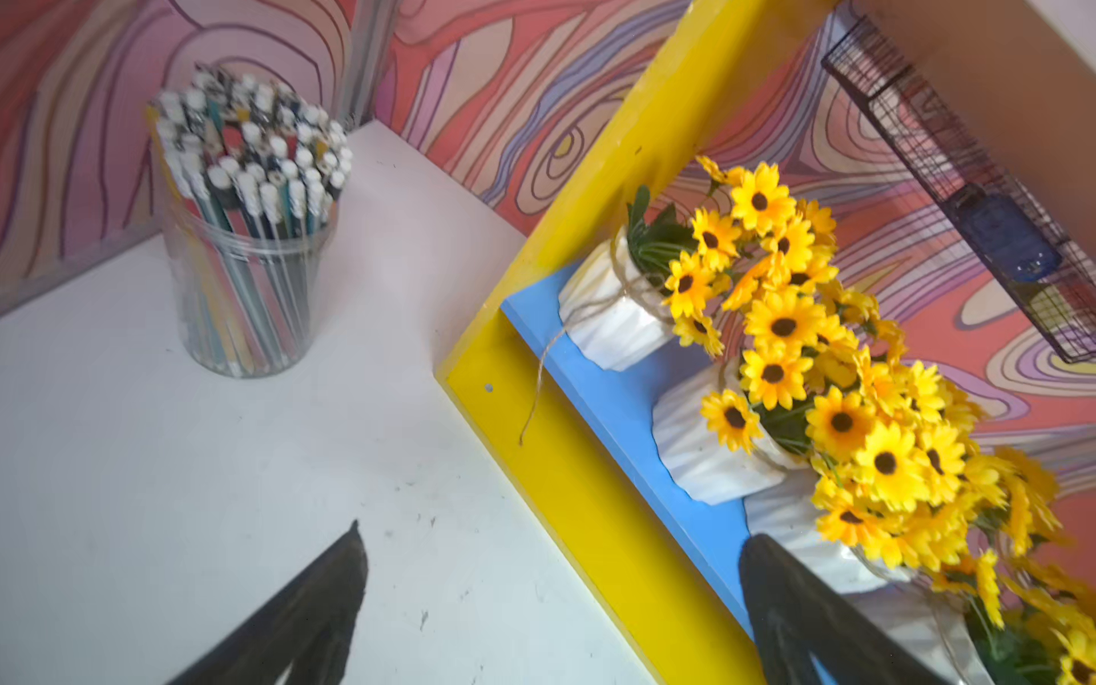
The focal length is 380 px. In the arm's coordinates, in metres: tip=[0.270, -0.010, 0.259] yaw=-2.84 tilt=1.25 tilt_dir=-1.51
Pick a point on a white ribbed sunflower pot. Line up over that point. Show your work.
White ribbed sunflower pot: pixel (614, 331)
Where the gripper would land: (333, 635)
Gap right in the picture ≈ 0.091 m
Gap up in the picture ≈ 0.151 m
Picture right, in the arm's axes = (cos(yaw), sin(yaw)) = (cos(-2.84), sin(-2.84)) = (-0.955, -0.297)
Picture up, in the arm's axes = (-sin(yaw), cos(yaw)) = (0.297, -0.955)
Move = gap right · picture right + gap up · picture up = 0.091 · (-0.955, -0.297) + 0.151 · (0.297, -0.955) = (-0.042, -0.171) m
New position = tip + move = (0.270, -0.010) + (-0.042, -0.171) = (0.228, -0.181) m
Distance to move = √((-0.042)² + (-0.171)²) = 0.176 m
Already lined up (within 0.02 m)? 0.176 ≥ 0.02, so no
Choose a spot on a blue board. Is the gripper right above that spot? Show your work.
Blue board: pixel (614, 398)
Where the gripper would land: (333, 635)
Gap right in the picture ≈ 0.130 m
Gap up in the picture ≈ 0.138 m
Picture right, in the arm's axes = (cos(yaw), sin(yaw)) = (cos(-2.84), sin(-2.84)) = (-0.955, -0.297)
Picture up, in the arm's axes = (-sin(yaw), cos(yaw)) = (0.297, -0.955)
Move = gap right · picture right + gap up · picture up = 0.130 · (-0.955, -0.297) + 0.138 · (0.297, -0.955) = (-0.083, -0.170) m
New position = tip + move = (0.270, -0.010) + (-0.083, -0.170) = (0.187, -0.180) m
Distance to move = √((-0.083)² + (-0.170)²) = 0.189 m
Lined up (within 0.02 m)? 0.189 ≥ 0.02, so no
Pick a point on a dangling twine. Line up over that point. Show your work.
Dangling twine: pixel (588, 310)
Where the gripper would land: (333, 635)
Gap right in the picture ≈ 0.073 m
Gap up in the picture ≈ 0.165 m
Picture right, in the arm's axes = (cos(yaw), sin(yaw)) = (cos(-2.84), sin(-2.84)) = (-0.955, -0.297)
Picture up, in the arm's axes = (-sin(yaw), cos(yaw)) = (0.297, -0.955)
Move = gap right · picture right + gap up · picture up = 0.073 · (-0.955, -0.297) + 0.165 · (0.297, -0.955) = (-0.021, -0.179) m
New position = tip + move = (0.270, -0.010) + (-0.021, -0.179) = (0.249, -0.189) m
Distance to move = √((-0.021)² + (-0.179)²) = 0.180 m
Already lined up (within 0.02 m)? 0.180 ≥ 0.02, so no
